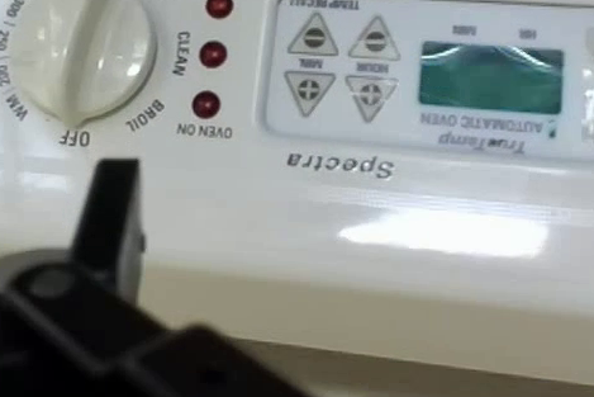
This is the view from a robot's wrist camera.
**I'd like the real length of the green display at (492,80), please. In m, please.**
0.043 metres.

**Width of the green display at (492,80) please. In m, please.**
0.021 metres.

**Distance from the green display at (492,80) to the white oven knob at (85,42)? In m, please.**
0.131 metres.

